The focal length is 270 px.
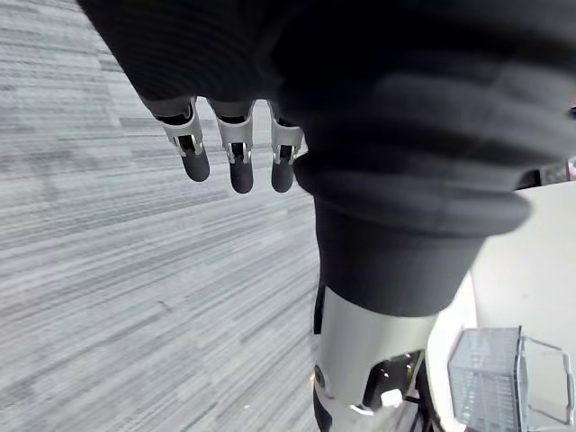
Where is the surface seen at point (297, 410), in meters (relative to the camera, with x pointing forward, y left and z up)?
(0.806, -0.006, -0.547)

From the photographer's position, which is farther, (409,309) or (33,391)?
(33,391)

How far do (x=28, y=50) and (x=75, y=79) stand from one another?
72mm

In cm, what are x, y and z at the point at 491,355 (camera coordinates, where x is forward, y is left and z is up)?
(88.6, -64.0, -42.1)

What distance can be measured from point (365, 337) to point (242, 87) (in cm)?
7.4

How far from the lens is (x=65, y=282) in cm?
45.3

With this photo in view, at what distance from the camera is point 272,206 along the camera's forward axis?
2.643ft

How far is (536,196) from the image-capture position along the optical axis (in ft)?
3.723

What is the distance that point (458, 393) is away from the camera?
0.939 m

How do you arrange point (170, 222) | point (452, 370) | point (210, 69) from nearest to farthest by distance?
point (210, 69), point (170, 222), point (452, 370)

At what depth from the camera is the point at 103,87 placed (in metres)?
0.512

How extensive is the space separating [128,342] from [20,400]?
0.511ft

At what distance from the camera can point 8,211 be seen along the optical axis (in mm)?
413

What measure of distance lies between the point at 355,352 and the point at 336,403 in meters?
0.018

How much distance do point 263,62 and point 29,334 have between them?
0.572 m

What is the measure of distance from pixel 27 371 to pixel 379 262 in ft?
1.934

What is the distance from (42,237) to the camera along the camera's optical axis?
43.8 centimetres

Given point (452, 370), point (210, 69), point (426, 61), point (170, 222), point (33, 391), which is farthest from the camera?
point (452, 370)

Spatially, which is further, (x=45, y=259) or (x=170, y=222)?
(x=170, y=222)

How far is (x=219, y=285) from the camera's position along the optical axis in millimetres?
657

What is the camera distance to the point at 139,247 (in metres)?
0.539

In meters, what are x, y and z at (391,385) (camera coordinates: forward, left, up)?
(0.072, -0.025, -0.042)

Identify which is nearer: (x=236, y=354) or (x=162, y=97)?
(x=162, y=97)
